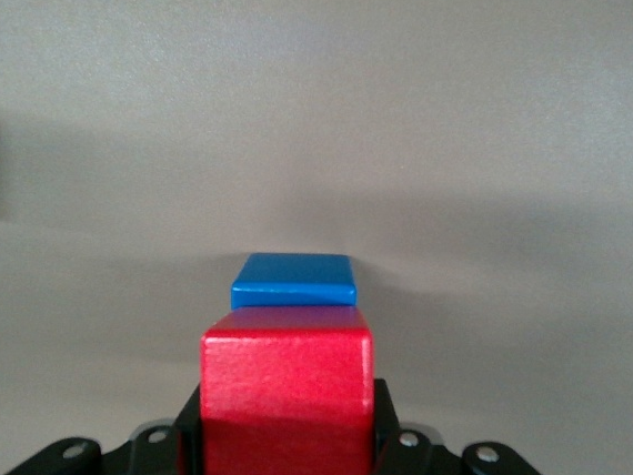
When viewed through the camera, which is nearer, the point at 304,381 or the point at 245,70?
the point at 304,381

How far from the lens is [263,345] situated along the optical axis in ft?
0.401

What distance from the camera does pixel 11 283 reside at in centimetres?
21.6

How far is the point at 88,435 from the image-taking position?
0.234 metres

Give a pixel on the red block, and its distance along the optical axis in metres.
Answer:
(287, 403), 0.121 metres

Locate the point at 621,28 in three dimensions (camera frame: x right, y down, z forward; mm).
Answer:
(131, -90, 181)

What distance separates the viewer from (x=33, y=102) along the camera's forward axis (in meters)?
0.196

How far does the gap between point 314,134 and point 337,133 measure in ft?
0.033

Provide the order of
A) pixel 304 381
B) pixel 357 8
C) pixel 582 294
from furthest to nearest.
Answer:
1. pixel 582 294
2. pixel 357 8
3. pixel 304 381

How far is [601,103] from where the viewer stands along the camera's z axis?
18.8 cm

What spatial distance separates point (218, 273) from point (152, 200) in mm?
46

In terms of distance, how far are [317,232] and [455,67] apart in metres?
0.096

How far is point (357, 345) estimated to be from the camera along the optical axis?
0.124m

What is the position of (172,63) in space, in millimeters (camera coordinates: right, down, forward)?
(-63, -76, 191)

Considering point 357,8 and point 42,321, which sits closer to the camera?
point 357,8

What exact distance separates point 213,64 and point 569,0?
0.154 meters

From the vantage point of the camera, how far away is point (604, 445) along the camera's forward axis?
225mm

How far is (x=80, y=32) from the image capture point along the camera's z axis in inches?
7.45
